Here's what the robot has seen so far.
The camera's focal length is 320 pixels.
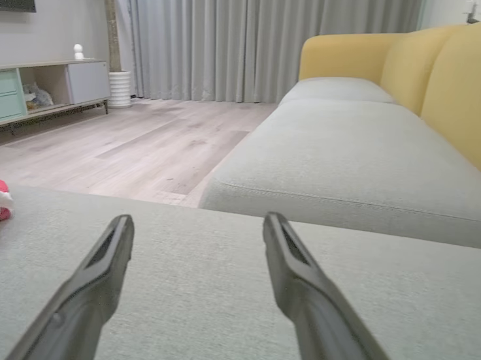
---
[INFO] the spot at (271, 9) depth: 338.1 cm
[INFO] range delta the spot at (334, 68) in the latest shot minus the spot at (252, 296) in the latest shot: 246.0 cm
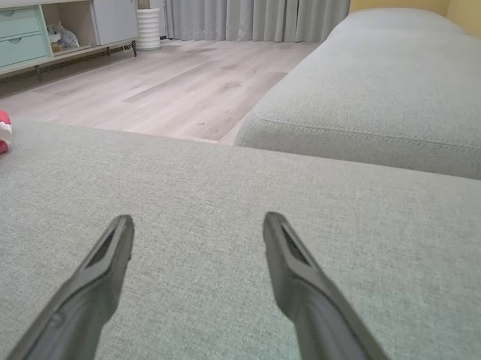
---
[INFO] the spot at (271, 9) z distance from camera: 336.6 cm
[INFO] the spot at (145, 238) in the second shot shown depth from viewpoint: 19.9 cm
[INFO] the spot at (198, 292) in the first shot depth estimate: 26.9 cm
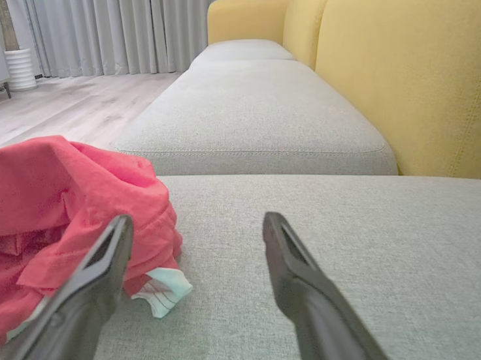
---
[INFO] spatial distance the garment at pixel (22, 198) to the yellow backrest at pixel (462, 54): 59.2 cm
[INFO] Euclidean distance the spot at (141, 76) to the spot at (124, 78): 19.0 cm
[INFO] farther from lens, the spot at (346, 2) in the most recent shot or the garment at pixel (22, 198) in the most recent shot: The spot at (346, 2) in the most recent shot
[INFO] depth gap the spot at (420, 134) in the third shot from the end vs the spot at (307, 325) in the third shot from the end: 88.9 cm
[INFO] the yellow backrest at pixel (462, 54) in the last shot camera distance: 51.4 cm
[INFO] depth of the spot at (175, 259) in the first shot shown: 31.3 cm
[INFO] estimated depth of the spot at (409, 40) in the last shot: 66.6 cm
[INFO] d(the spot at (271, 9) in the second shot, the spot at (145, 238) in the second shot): 363.0 cm
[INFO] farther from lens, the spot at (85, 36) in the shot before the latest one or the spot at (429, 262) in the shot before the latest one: The spot at (85, 36) in the shot before the latest one
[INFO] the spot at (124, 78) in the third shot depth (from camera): 326.0 cm
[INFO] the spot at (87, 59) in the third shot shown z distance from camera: 345.7 cm
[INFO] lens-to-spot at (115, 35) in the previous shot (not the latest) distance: 256.6 cm
